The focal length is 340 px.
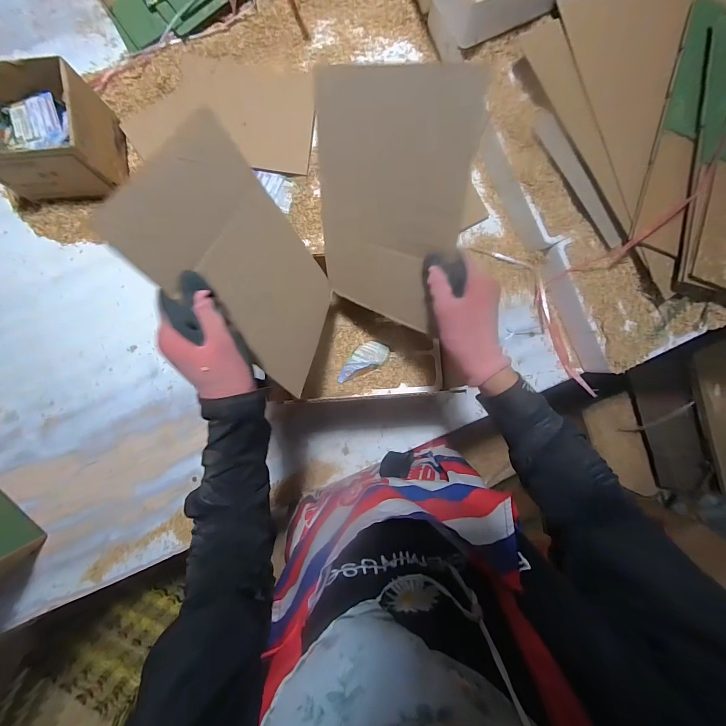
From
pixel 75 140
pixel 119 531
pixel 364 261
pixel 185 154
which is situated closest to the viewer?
pixel 185 154

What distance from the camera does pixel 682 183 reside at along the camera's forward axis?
1.675ft

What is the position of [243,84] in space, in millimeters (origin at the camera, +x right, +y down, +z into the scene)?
(-216, -501, 607)

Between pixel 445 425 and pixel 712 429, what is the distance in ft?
3.233

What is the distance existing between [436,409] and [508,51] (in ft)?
1.976

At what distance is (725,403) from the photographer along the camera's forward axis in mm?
1033

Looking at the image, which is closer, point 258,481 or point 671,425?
point 258,481

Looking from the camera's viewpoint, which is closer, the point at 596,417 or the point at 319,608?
the point at 319,608

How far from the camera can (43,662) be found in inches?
30.68

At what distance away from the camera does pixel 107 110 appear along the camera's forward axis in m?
0.566

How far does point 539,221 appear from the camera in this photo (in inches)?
21.98

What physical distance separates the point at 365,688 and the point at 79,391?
66.7cm

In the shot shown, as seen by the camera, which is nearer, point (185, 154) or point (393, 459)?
point (185, 154)

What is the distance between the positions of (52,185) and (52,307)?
0.662ft

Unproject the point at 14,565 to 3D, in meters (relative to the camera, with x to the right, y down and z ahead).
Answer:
(-0.549, 0.319, 0.532)

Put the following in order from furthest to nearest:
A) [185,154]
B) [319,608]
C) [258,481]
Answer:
1. [258,481]
2. [185,154]
3. [319,608]

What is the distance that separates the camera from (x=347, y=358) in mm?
519

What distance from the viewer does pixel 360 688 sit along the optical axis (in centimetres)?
14.8

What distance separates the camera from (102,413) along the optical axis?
1.927 feet

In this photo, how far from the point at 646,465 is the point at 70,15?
1909 millimetres

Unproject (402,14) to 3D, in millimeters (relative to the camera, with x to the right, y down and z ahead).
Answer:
(71, -633, 612)

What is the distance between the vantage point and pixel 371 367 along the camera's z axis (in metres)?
0.507

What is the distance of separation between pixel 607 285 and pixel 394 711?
63.9 centimetres
